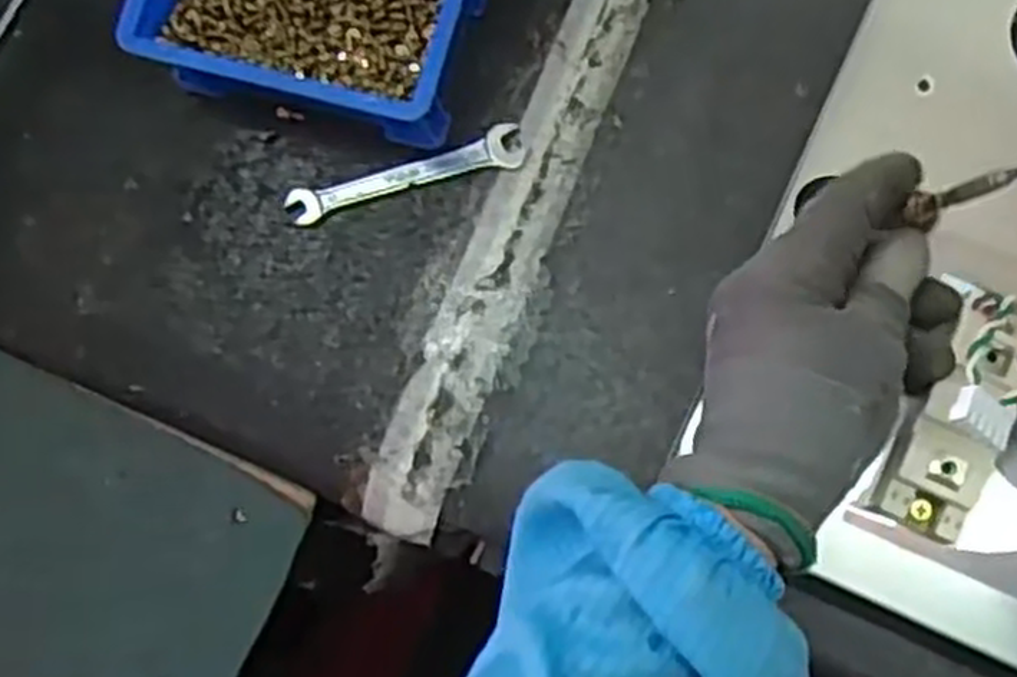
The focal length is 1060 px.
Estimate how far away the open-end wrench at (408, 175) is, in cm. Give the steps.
Edges: (283, 208), (522, 143)
Real span across the view ≈ 12.2 cm
Span in the image = √((522 − 283)² + (208 − 143)²) = 248 px
Distance = focal length × real span ÷ span in the image = 1060 × 12.2 ÷ 248 = 52.1 cm
